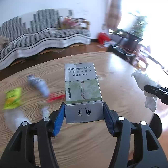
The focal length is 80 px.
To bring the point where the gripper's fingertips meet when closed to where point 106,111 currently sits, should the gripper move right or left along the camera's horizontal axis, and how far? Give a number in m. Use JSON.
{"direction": "right", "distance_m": 0.031}

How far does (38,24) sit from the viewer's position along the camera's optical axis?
2.889ft

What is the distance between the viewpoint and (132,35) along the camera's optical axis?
1.111 meters

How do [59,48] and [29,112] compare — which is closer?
[29,112]

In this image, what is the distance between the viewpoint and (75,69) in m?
0.140

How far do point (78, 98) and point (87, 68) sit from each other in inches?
2.20

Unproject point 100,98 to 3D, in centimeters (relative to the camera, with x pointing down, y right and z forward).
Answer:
(2.2, 2.5, 11.8)

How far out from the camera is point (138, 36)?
166.8 centimetres

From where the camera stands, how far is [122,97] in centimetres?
29.2

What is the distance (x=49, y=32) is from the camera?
827 millimetres

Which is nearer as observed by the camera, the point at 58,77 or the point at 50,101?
the point at 50,101

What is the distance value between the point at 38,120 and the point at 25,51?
85.3 cm

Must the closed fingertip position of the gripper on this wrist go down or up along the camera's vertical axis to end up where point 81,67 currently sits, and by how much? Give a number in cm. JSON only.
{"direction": "up", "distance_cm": 6.3}

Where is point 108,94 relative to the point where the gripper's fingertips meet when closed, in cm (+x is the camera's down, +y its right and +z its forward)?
(0.5, 9.8, 16.4)

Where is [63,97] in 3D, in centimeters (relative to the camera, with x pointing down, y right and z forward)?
(4.6, -7.0, 26.1)

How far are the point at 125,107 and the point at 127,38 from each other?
68.07 inches

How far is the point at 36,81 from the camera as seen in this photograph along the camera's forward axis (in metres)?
0.260

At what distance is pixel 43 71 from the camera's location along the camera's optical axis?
1.125 feet

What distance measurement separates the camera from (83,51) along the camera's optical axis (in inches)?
61.62

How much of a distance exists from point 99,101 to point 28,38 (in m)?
1.097

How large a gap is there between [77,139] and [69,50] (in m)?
1.658

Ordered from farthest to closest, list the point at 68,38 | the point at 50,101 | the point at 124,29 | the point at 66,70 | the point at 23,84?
the point at 124,29, the point at 68,38, the point at 23,84, the point at 50,101, the point at 66,70

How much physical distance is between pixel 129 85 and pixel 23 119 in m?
0.464

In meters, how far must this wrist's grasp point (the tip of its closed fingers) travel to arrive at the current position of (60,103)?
0.142

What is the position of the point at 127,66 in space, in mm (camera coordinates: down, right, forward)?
(-119, 291, 470)

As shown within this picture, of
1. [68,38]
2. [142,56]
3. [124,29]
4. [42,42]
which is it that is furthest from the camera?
[124,29]

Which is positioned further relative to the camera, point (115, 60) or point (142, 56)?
point (142, 56)
